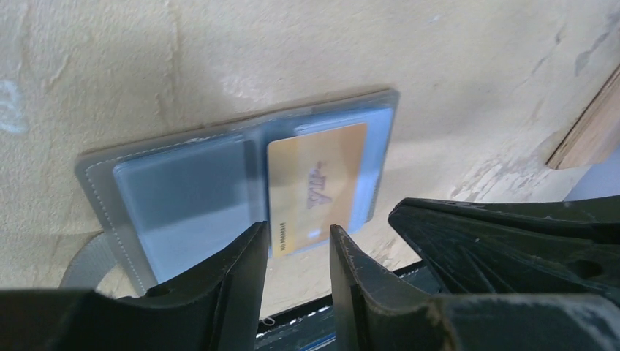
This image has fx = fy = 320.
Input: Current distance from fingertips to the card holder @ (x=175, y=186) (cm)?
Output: 5.8
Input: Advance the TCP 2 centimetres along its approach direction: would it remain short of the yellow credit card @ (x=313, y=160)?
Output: Yep
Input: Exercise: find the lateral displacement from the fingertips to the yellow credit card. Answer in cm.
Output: 0.7 right
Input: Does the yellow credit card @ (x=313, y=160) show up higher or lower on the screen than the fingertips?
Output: Higher
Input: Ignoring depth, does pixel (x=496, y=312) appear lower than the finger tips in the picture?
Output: Yep
